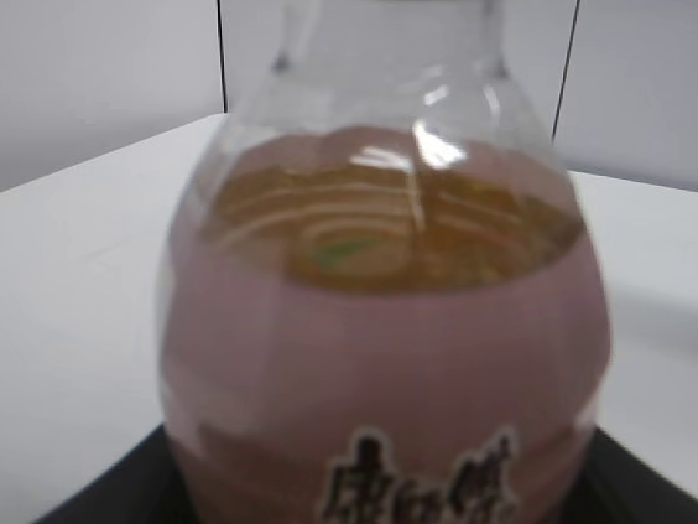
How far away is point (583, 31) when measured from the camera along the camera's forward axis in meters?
0.493

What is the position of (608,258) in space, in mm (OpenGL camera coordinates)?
(166, 2, -387)

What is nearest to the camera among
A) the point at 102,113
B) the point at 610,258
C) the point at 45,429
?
the point at 45,429

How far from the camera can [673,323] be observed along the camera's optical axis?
32.8cm

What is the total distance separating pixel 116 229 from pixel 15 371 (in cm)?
14.1

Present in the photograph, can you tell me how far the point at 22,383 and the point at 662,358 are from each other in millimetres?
299

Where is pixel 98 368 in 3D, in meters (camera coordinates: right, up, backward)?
(-0.116, -0.049, -0.287)

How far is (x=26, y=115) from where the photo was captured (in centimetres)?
50.3

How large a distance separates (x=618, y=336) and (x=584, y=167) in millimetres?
267

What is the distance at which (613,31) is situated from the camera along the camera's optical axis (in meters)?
0.482

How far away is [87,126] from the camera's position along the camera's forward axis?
55.1 cm

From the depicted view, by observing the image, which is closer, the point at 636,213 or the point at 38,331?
the point at 38,331

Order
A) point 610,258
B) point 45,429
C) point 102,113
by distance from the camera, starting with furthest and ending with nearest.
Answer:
1. point 102,113
2. point 610,258
3. point 45,429

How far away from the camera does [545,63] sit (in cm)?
51.6

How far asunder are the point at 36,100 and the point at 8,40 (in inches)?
2.02

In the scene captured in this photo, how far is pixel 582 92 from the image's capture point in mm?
512

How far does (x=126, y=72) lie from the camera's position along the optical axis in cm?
57.0

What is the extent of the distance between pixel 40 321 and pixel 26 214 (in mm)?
122

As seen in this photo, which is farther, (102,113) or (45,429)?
(102,113)

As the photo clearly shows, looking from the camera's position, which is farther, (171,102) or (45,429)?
(171,102)

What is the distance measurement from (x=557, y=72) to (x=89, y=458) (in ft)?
1.502

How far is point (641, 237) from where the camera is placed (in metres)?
0.422

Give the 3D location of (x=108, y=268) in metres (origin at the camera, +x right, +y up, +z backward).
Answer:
(-0.141, -0.003, -0.361)
